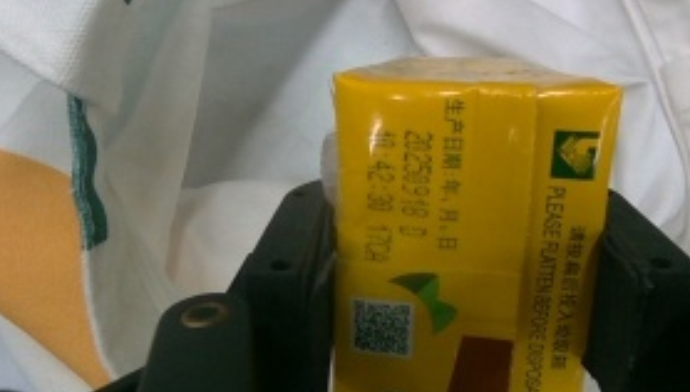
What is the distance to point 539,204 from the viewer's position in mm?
79

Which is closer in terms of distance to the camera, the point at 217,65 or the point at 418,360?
the point at 418,360

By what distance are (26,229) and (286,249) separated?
12.2cm

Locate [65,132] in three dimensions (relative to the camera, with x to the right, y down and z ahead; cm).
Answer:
(-8.4, -1.9, 17.1)

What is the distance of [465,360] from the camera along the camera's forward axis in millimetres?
87

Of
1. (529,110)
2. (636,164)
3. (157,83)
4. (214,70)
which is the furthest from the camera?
(214,70)

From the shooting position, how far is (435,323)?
0.086m

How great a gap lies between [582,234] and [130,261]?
0.107 m

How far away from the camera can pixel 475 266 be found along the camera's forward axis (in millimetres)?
83

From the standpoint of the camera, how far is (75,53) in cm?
11.1

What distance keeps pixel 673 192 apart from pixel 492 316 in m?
0.171

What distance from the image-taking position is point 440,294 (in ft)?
0.277

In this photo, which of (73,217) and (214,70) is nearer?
(73,217)

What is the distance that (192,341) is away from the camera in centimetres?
6.8

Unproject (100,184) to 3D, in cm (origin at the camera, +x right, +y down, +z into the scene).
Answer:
(-5.6, -0.3, 13.0)

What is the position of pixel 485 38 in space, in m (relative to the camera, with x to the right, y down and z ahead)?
(0.059, -0.066, 0.219)

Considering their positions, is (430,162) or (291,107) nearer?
(430,162)

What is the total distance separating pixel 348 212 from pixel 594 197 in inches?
1.47

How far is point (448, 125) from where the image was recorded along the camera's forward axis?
0.077 m

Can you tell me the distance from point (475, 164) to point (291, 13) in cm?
19.3

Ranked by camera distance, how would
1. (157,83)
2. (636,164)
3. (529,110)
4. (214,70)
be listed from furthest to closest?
(214,70)
(636,164)
(157,83)
(529,110)

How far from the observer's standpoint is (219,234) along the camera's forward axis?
0.628ft

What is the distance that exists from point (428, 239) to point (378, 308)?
0.047 feet
